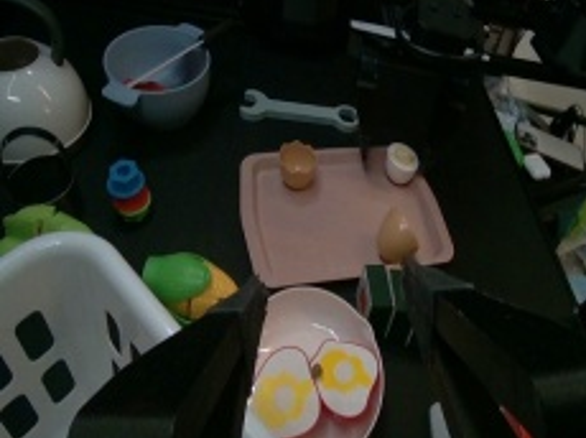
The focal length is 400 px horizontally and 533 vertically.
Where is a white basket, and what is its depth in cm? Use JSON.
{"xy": [72, 314], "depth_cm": 26.1}
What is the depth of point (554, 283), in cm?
43.9
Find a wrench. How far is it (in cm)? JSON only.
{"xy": [256, 105], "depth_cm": 53.0}
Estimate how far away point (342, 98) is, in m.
0.578
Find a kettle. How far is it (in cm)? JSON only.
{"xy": [39, 90], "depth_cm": 41.8}
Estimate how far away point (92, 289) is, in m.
0.250
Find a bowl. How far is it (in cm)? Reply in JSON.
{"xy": [171, 98], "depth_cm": 45.5}
